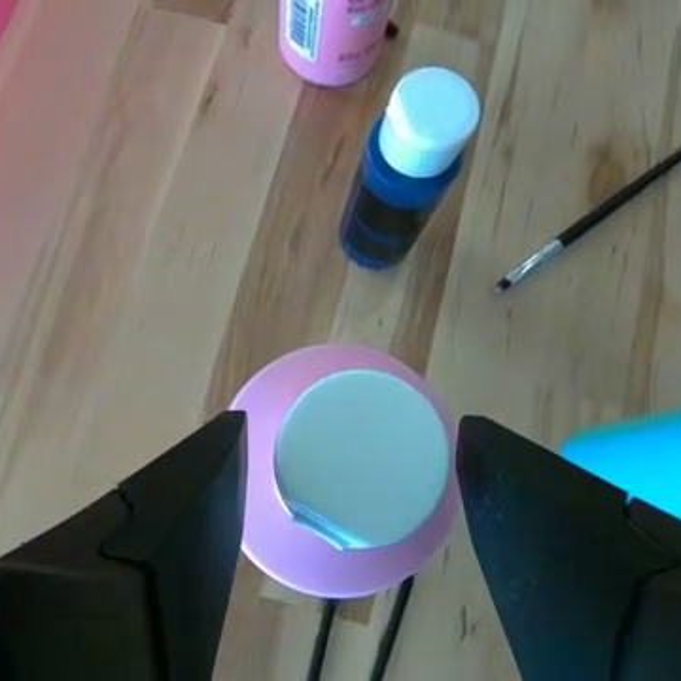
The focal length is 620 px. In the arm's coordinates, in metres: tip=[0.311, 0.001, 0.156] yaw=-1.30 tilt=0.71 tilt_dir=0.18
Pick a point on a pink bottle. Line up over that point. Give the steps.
Pink bottle: at (331, 29)
Going straight down, the gripper lands at: (357, 453)
Gap right in the image: about 0.009 m, after correcting for the viewing angle (in raw pixels, the point is left of the landing spot)
Gap up in the image: about 0.196 m
Image right, in the arm's axes = (cos(yaw), sin(yaw)) = (cos(-1.30), sin(-1.30)) = (0.267, -0.964)
Image up, in the arm's axes = (-sin(yaw), cos(yaw)) = (0.964, 0.267)
Move = gap right * image right + gap up * image up = 0.009 * (0.267, -0.964) + 0.196 * (0.964, 0.267) = (0.191, 0.044) m
New position = tip + move = (0.311, 0.001) + (0.191, 0.044) = (0.502, 0.045) m
Distance to move = sqrt(0.191^2 + 0.044^2) = 0.196 m
Lined up before moving (within 0.02 m)? 0.196 >= 0.02, so no
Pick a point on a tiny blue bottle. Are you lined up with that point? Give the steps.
Tiny blue bottle: at (424, 129)
Going straight down, the gripper lands at: (357, 453)
Gap right in the image: about 0.029 m
Gap up in the image: about 0.103 m
Image right, in the arm's axes = (cos(yaw), sin(yaw)) = (cos(-1.30), sin(-1.30)) = (0.267, -0.964)
Image up, in the arm's axes = (-sin(yaw), cos(yaw)) = (0.964, 0.267)
Move = gap right * image right + gap up * image up = 0.029 * (0.267, -0.964) + 0.103 * (0.964, 0.267) = (0.107, 0.000) m
New position = tip + move = (0.311, 0.001) + (0.107, 0.000) = (0.418, 0.001) m
Distance to move = sqrt(0.107^2 + 0.000^2) = 0.107 m
Lined up (within 0.02 m)? 0.107 >= 0.02, so no
